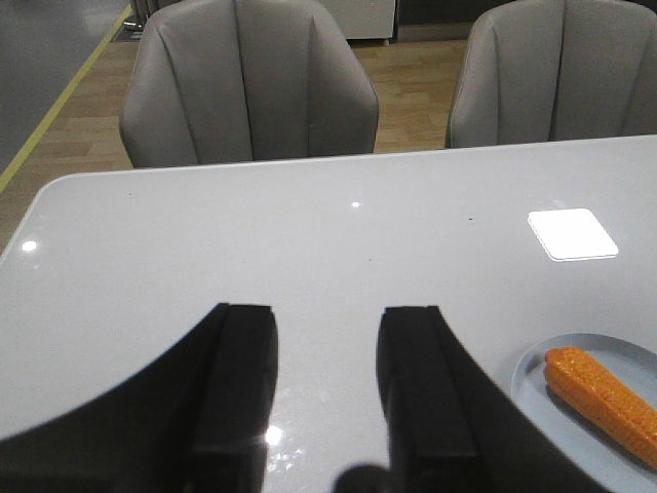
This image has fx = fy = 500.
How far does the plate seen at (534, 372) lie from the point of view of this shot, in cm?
I'd estimate 51.3cm.

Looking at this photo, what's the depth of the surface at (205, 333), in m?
I'd estimate 0.100m.

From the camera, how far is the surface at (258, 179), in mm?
It's 788mm away.

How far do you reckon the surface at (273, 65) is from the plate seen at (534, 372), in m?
Roughly 0.770m in a straight line.

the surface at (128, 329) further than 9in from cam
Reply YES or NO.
YES

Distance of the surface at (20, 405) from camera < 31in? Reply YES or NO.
YES

